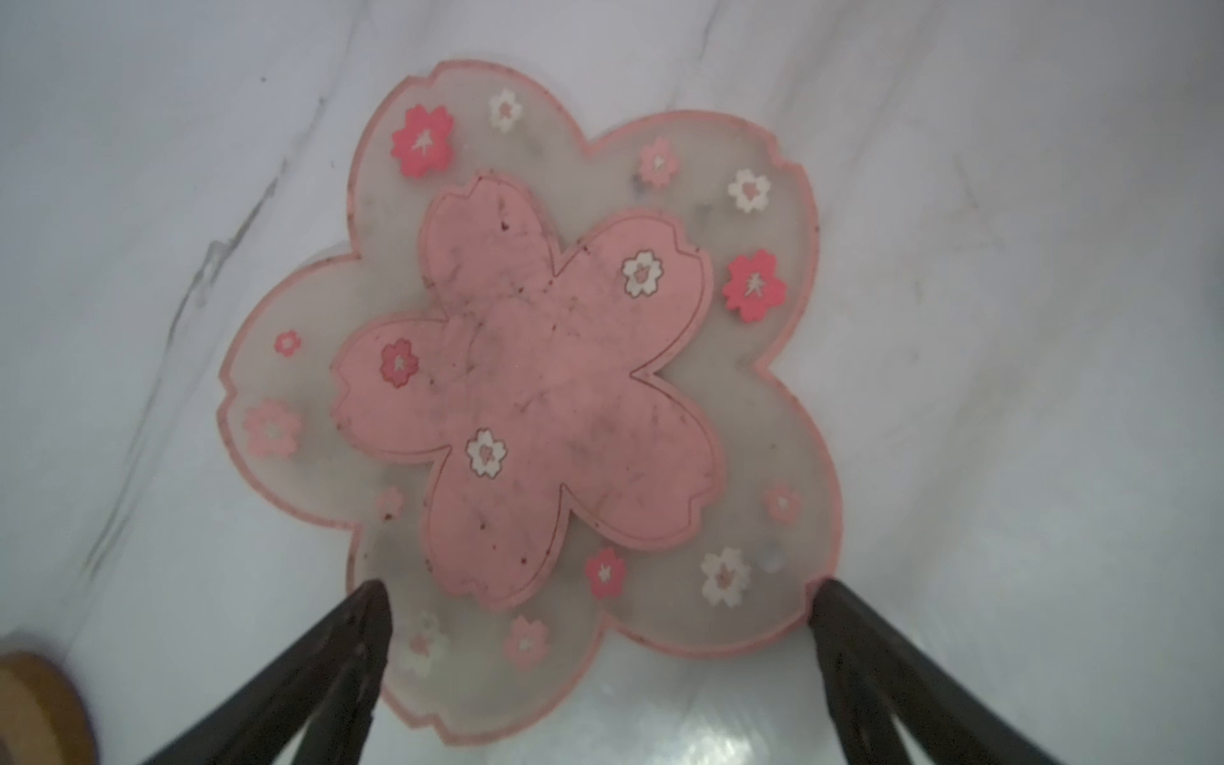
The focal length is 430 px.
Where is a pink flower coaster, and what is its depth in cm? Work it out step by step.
Location: (530, 397)
Endpoints: (219, 422), (772, 377)
Apparent span = √((772 - 219)² + (422 - 377)²) = 555 px
Real span ≈ 14.6 cm
Distance from the camera = focal length · real span / apparent span = 430 · 14.6 / 555 = 11.3 cm
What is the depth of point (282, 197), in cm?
12.0
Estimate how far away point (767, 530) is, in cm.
10.0
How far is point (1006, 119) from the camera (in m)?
0.098
